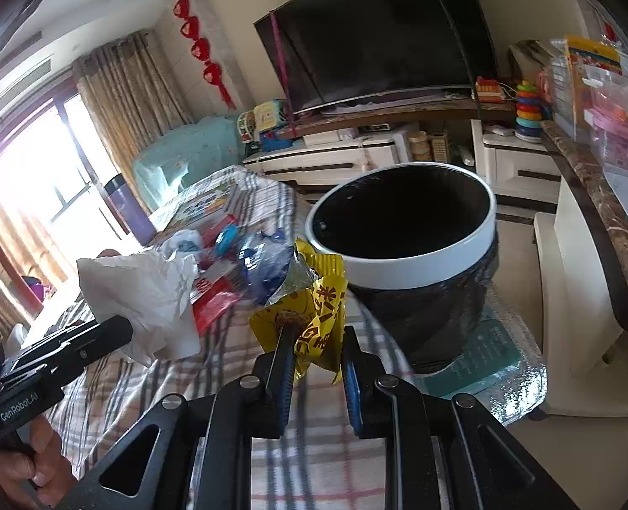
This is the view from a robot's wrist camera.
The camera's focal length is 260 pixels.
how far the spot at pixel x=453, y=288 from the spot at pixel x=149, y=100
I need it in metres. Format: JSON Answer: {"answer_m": 2.592}
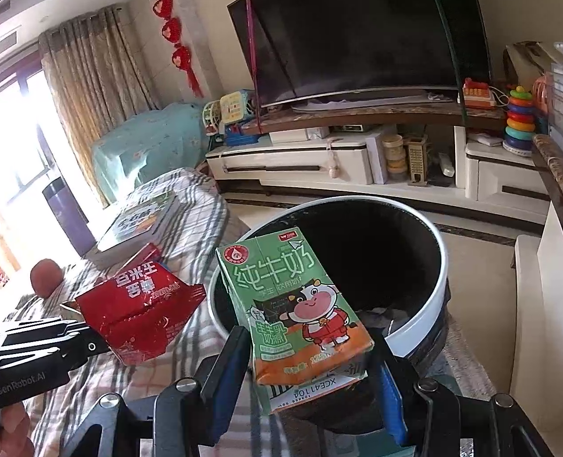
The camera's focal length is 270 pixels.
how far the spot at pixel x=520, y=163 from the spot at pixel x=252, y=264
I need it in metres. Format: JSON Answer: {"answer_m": 0.921}
